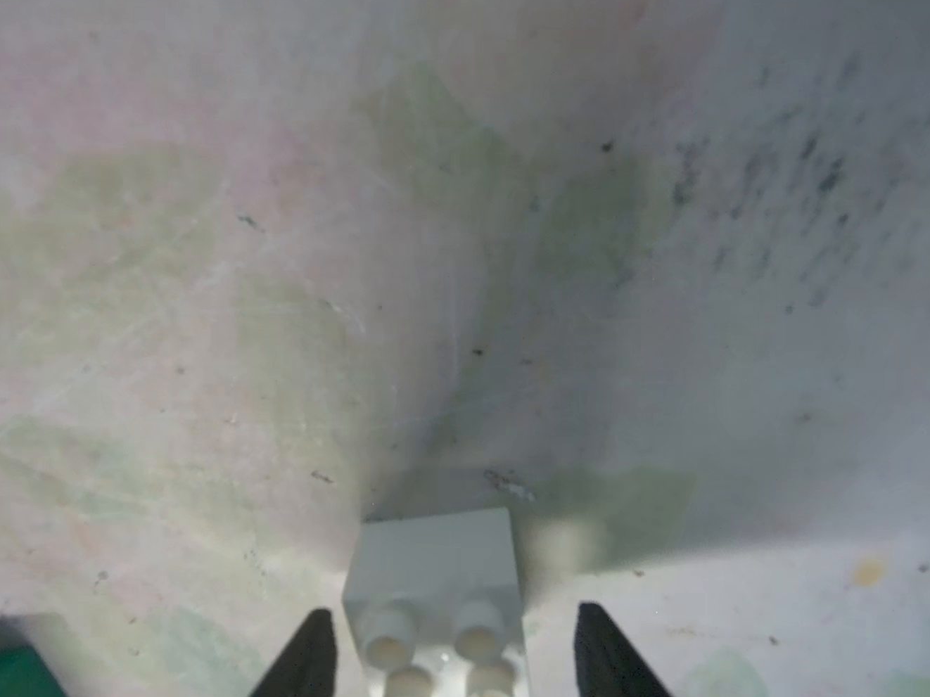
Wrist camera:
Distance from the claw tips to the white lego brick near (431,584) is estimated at 14 millimeters.
